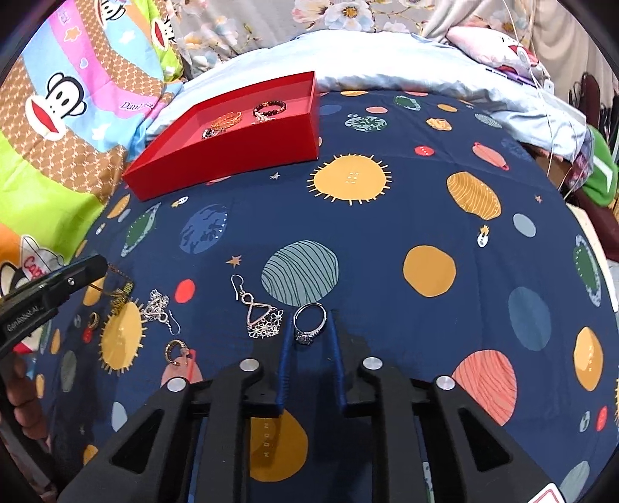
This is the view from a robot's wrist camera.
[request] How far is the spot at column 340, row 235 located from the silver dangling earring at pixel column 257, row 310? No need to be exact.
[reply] Roughly 7 cm in a straight line.
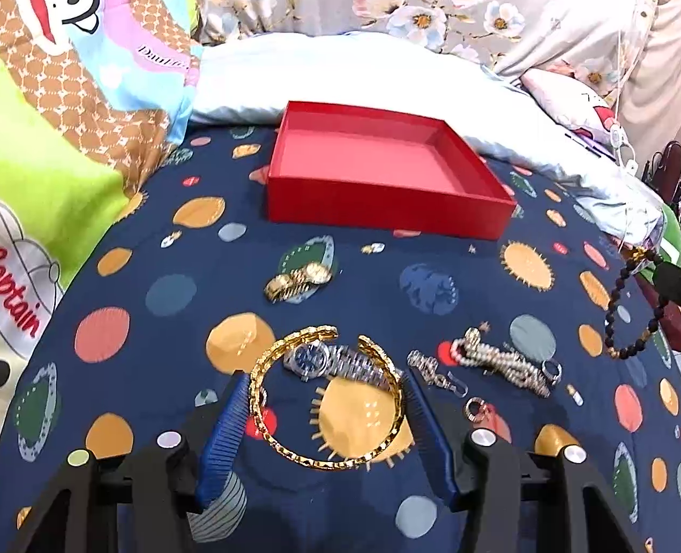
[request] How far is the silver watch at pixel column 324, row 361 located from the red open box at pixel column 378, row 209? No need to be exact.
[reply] Roughly 15 cm in a straight line.
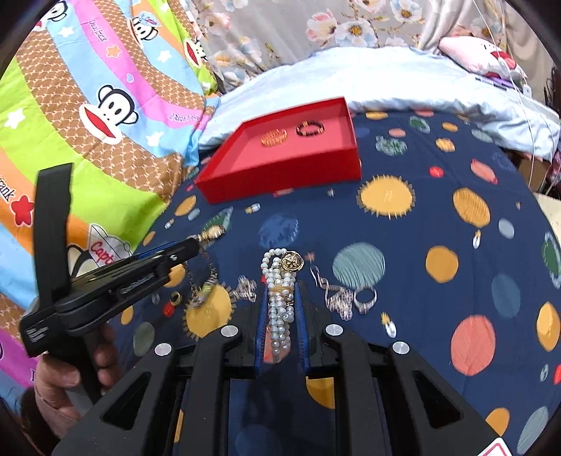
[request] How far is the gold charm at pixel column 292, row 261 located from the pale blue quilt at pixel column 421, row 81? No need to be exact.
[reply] Roughly 64 cm in a straight line.
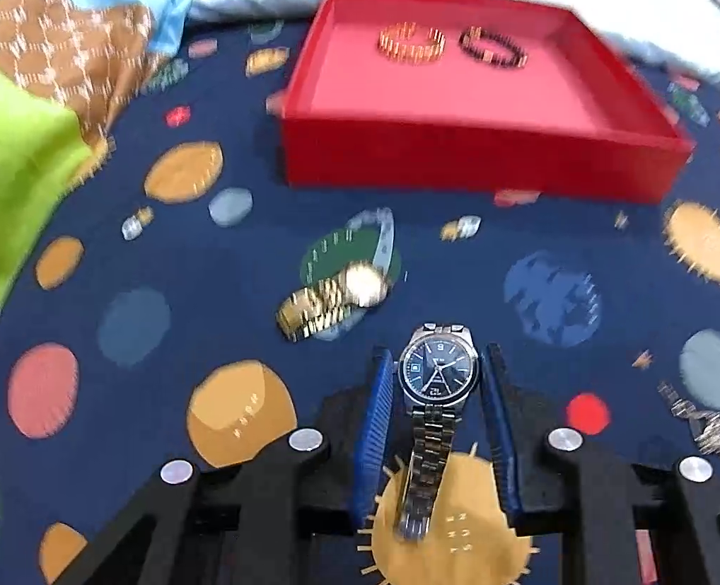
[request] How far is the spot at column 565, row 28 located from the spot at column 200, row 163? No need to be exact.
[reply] Roughly 36 cm in a straight line.
